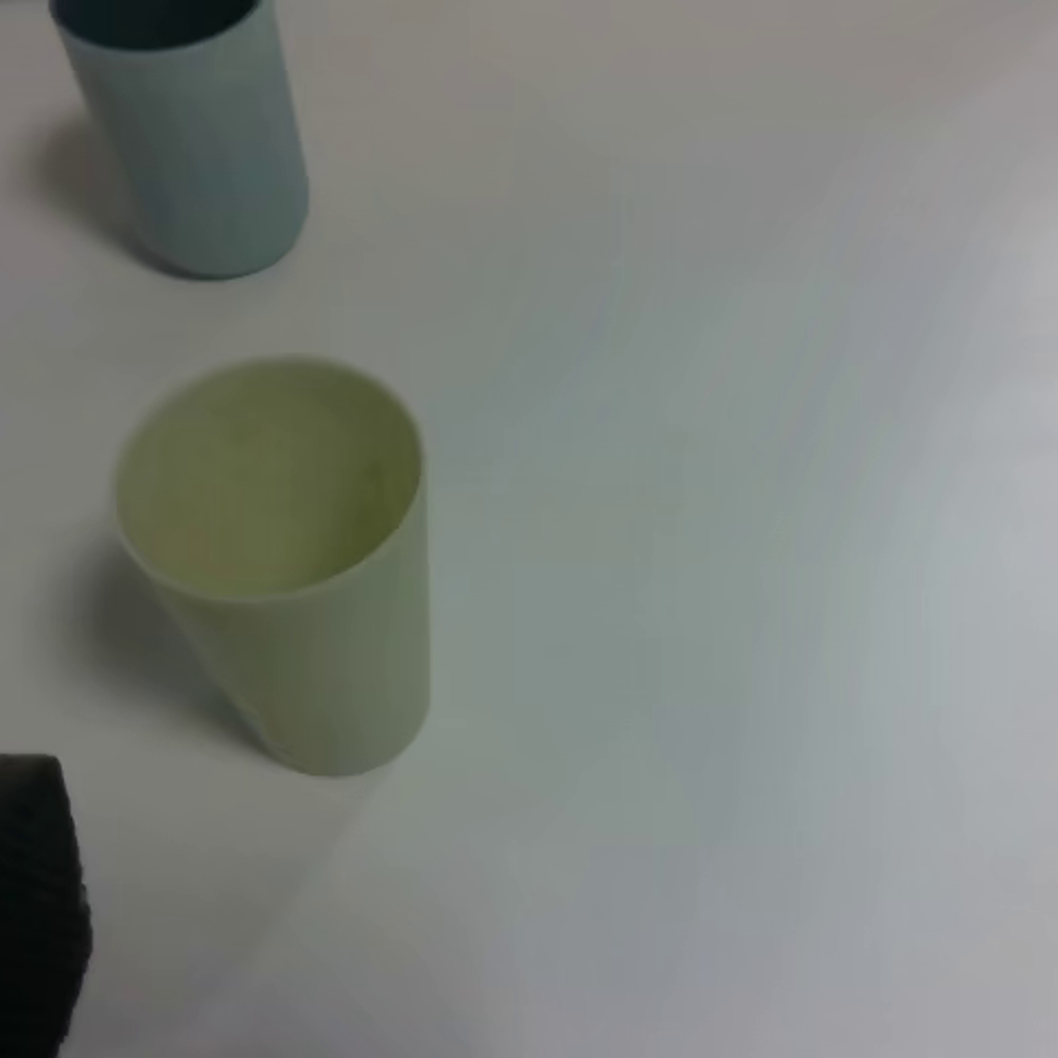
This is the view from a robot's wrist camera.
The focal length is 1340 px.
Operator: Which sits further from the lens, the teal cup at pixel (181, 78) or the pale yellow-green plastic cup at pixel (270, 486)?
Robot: the teal cup
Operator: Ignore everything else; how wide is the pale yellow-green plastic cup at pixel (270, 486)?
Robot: 2.6 in
